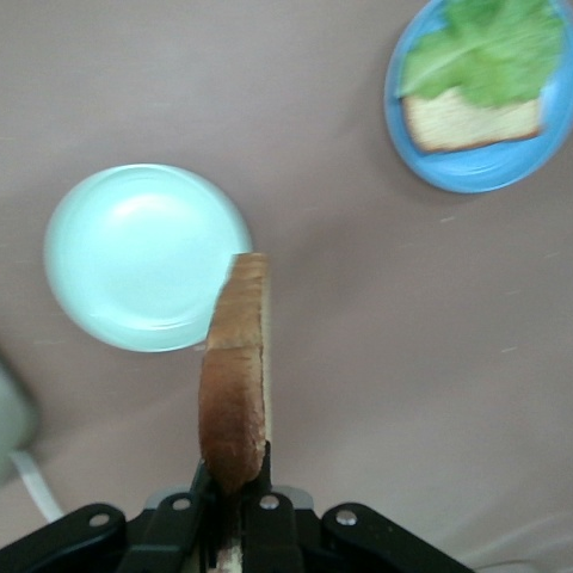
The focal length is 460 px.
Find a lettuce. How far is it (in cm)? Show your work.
Location: (496, 50)
Opposite edges: (408, 53), (560, 53)
Size in the image = 560 − 408 = 152 px
Actual size ≈ 14.6 cm
Depth = focal length × actual size / size in the image = 460 × 14.6 / 152 = 44.2 cm
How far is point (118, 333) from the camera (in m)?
0.501
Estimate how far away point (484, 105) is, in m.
0.461
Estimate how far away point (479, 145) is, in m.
0.470
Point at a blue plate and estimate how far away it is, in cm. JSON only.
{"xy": [491, 167], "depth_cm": 48.7}
